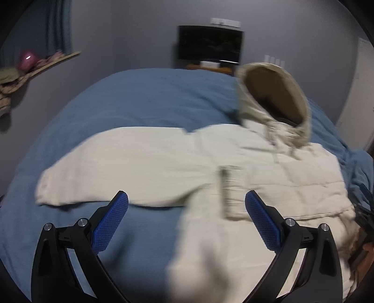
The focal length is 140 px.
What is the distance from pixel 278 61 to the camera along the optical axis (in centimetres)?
115.4

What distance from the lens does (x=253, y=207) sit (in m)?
0.089

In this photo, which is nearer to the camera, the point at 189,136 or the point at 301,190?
the point at 301,190

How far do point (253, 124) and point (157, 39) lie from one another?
1.692m

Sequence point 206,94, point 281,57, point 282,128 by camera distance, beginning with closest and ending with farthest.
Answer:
1. point 282,128
2. point 206,94
3. point 281,57

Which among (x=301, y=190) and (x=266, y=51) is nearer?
(x=301, y=190)

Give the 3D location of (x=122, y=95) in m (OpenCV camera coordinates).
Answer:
(-0.300, -0.267, 0.579)

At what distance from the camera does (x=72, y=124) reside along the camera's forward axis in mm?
410

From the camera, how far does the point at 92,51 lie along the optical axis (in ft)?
3.692

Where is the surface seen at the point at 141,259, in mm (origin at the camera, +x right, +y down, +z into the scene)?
(-61, 142, 145)

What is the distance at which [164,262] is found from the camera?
14.7 cm

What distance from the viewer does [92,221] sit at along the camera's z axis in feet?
0.203

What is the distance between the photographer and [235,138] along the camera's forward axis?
39.0 cm

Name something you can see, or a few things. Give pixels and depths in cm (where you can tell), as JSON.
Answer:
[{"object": "shelf", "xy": [35, 67]}, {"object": "cream hooded puffer jacket", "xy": [268, 184], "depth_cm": 26.3}, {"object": "blue blanket", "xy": [140, 99], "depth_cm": 54.5}]

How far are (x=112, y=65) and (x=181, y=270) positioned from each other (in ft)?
7.538

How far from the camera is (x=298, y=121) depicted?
0.358m

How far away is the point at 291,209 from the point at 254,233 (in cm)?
11.1

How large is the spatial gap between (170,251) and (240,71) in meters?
0.479
